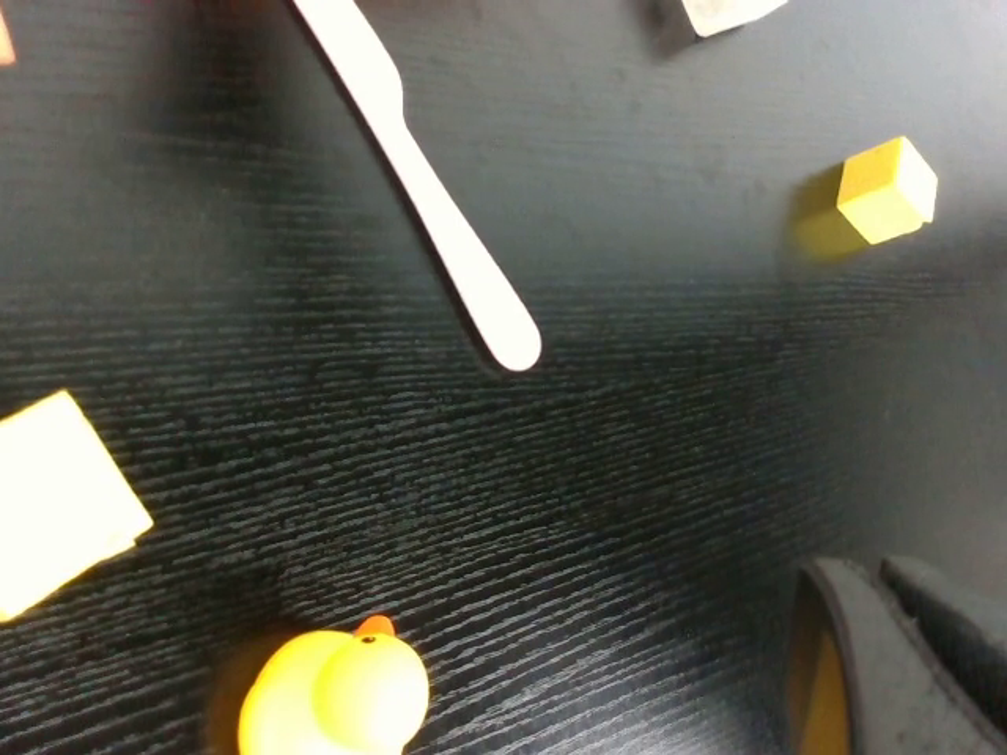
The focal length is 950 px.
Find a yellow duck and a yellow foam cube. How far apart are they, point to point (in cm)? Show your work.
Yellow duck: pixel (337, 692), depth ≈ 25.3 cm
Yellow foam cube: pixel (886, 200), depth ≈ 53.5 cm
Gap across the image ≈ 32.0 cm
Depth gap = 53.5 − 25.3 = 28.2 cm
Total distance = √(gap across the image² + depth gap²) = √(32.0² + 28.2²) = 42.7 cm
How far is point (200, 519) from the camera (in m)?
0.28
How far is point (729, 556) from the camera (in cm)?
41.0
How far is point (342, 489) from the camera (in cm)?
30.5
